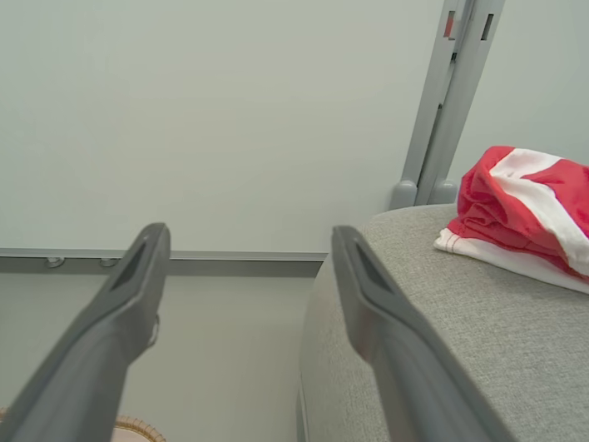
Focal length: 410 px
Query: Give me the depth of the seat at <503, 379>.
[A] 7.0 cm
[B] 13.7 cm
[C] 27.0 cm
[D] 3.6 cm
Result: C
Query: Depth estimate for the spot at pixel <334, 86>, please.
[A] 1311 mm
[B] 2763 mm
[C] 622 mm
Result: C
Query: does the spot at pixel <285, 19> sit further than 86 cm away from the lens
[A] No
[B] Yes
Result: A
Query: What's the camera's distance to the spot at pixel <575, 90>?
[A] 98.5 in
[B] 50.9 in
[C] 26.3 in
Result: C
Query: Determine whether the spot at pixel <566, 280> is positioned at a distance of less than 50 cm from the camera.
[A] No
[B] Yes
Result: B
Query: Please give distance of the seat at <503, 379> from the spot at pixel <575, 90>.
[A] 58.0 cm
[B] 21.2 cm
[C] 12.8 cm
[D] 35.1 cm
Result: A
